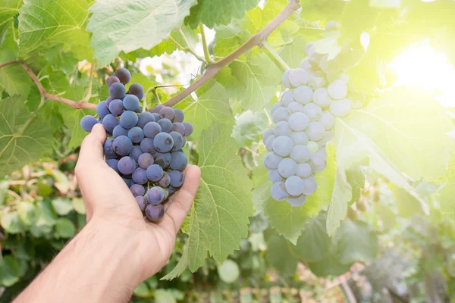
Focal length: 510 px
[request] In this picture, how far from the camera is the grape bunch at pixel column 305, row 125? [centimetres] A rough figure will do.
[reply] 41 cm
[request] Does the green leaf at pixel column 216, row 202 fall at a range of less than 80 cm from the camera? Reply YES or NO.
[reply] YES
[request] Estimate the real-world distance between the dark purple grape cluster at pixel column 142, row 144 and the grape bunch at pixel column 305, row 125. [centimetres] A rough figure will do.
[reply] 14 cm
